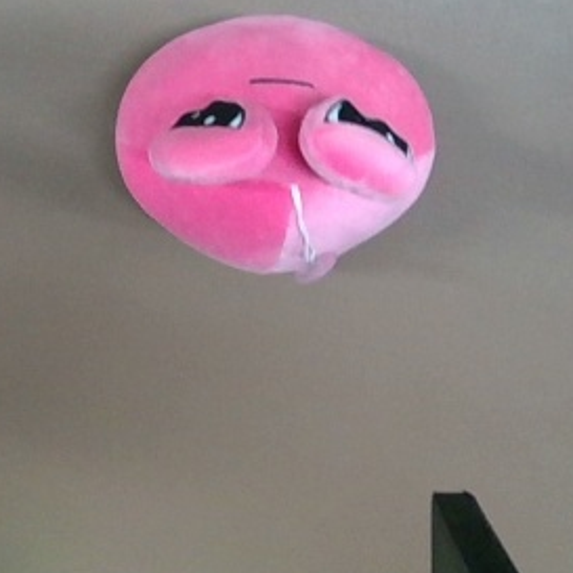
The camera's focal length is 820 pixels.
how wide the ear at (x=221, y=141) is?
5.8 cm

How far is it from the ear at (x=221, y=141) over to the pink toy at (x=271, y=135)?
2.8 cm

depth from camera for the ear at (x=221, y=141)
37.0 cm

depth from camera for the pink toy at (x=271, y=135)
38.5 cm

